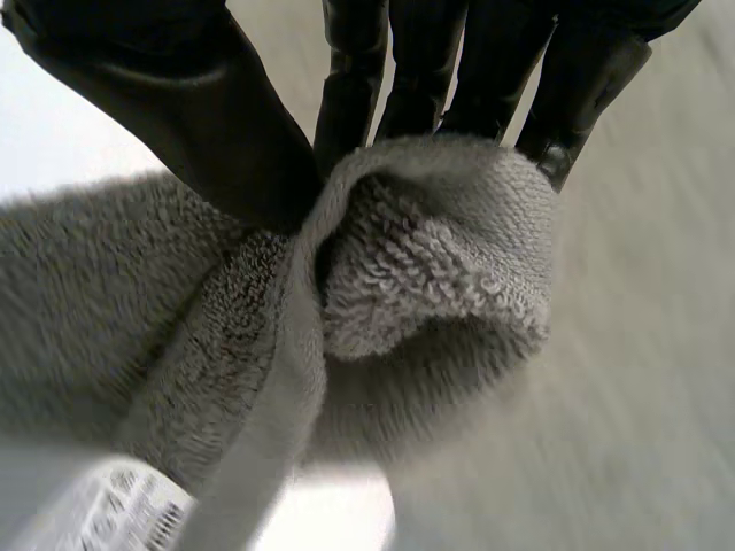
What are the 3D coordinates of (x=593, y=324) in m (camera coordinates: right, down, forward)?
(0.269, 0.062, 0.527)

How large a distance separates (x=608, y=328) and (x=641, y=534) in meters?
0.258

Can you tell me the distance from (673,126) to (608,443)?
1.208 ft

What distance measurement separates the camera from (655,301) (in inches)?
19.86

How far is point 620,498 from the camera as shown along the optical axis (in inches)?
21.40

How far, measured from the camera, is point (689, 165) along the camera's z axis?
0.476 m

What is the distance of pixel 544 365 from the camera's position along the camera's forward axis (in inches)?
21.67

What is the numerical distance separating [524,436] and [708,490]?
0.204 meters

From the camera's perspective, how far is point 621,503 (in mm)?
544

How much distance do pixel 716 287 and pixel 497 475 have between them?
33.9 cm

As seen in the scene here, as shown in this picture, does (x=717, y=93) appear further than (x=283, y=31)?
No

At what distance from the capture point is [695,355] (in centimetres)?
50.0

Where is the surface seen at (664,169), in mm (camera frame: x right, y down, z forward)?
(325, -111, 484)

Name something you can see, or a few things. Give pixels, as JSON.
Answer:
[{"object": "white label", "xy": [99, 511]}, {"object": "towel", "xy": [425, 254]}]

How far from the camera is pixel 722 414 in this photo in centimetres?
49.9

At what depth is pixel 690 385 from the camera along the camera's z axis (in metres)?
0.505
